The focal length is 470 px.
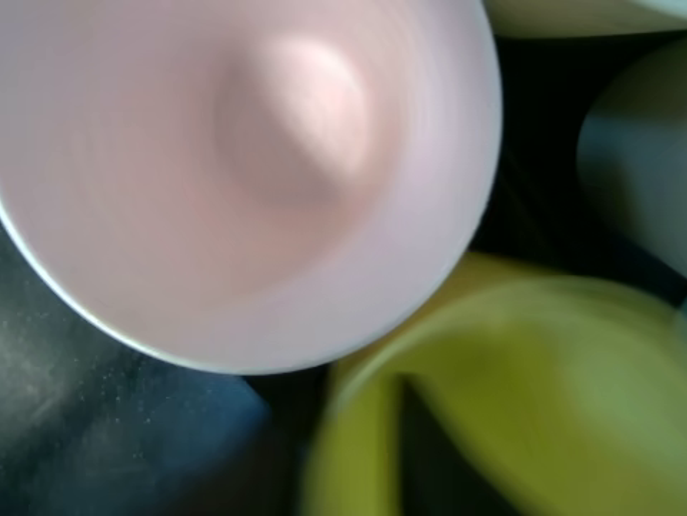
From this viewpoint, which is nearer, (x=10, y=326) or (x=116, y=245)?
(x=116, y=245)

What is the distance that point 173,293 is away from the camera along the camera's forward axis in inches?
2.90

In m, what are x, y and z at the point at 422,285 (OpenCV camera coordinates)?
(0.012, 0.004, 0.071)

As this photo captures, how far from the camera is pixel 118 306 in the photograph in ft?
0.23

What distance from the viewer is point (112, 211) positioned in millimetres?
72

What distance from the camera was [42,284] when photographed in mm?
156

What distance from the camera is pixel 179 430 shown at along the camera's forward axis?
17.2cm

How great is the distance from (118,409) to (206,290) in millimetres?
122

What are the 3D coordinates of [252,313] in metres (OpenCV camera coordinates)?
(-0.015, 0.009, 0.076)

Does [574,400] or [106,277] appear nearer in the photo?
[106,277]

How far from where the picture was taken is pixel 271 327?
7.5 centimetres

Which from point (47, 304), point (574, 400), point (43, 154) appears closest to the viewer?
point (43, 154)

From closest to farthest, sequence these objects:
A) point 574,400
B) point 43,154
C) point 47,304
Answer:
point 43,154 < point 574,400 < point 47,304

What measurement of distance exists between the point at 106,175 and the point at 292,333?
39mm

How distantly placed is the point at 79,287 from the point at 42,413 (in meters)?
0.14

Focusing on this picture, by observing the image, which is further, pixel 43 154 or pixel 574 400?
pixel 574 400

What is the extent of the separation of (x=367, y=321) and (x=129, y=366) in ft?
0.41

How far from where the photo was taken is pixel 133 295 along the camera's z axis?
0.07m

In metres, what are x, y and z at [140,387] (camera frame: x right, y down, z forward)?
(-0.074, 0.047, 0.167)

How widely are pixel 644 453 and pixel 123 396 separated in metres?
0.16

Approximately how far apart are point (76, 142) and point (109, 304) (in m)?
0.03

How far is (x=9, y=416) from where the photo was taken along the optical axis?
0.554ft

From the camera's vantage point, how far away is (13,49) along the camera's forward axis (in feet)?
0.20
